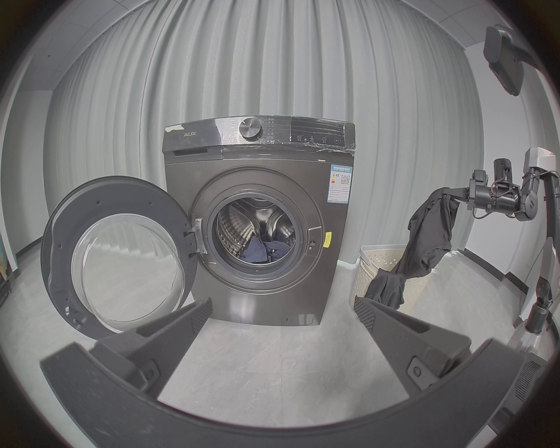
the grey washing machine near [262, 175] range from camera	42.2 cm
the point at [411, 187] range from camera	94.8 cm
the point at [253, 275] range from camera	54.3 cm
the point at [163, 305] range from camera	35.8 cm
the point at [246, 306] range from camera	59.2 cm
